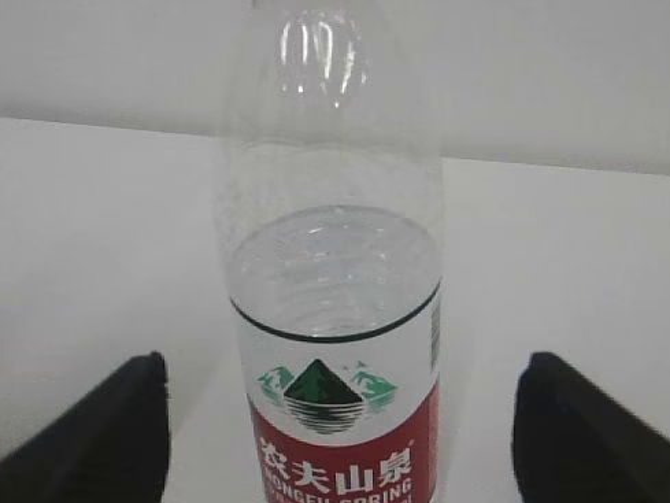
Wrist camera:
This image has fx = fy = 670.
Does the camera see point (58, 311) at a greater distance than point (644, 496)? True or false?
true

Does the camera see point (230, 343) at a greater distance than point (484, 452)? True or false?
true

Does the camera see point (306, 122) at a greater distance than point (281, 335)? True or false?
false

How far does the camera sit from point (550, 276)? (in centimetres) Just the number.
38.2

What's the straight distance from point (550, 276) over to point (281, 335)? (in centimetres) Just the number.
24.7

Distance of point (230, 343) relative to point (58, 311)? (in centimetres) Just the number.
11.0

